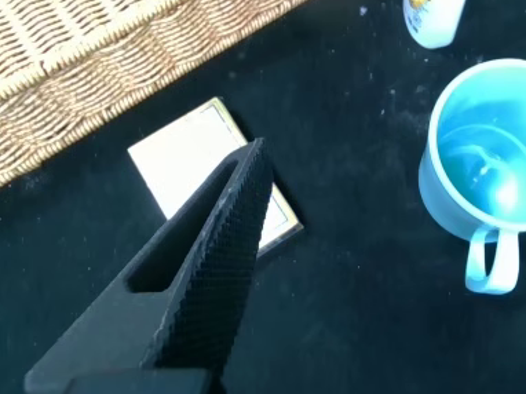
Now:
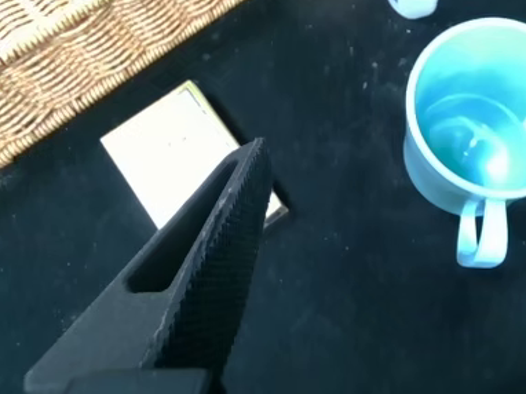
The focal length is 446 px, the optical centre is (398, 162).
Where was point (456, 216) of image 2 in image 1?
[466, 242]
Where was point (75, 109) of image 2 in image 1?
[103, 118]
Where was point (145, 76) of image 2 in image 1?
[173, 90]
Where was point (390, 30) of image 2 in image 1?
[408, 59]
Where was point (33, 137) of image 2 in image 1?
[63, 143]
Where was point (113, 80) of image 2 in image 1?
[142, 92]
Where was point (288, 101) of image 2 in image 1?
[308, 121]
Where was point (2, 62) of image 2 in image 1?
[45, 73]
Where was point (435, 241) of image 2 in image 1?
[444, 264]
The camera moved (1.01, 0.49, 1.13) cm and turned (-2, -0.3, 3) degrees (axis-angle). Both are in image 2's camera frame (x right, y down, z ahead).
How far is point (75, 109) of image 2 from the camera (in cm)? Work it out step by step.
Match in image 1: (103, 118)
Lens distortion: small
Corrected for the turn = (103, 118) rotated by (2, 0.3, -3) degrees = (103, 118)
Shift in x = 103 - 75 = 28 px
Pixels from centre = 103 - 398 = -295 px
Depth = (focal length * move right - pixels from centre * move ahead) / shift = (446 * 1.01 - (-295) * 1.13) / 28 = (450.46 - (-333.35)) / 28 = 783.81 / 28 = 28.0 cm
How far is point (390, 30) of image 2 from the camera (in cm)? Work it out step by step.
Match in image 1: (408, 59)
Lens distortion: small
Corrected for the turn = (408, 59) rotated by (2, 0.3, -3) degrees = (405, 42)
Shift in x = 405 - 390 = 15 px
Pixels from centre = 405 - 398 = 7 px
Depth = (focal length * move right - pixels from centre * move ahead) / shift = (446 * 1.01 - 7 * 1.13) / 15 = (450.46 - 7.91) / 15 = 442.55 / 15 = 29.5 cm
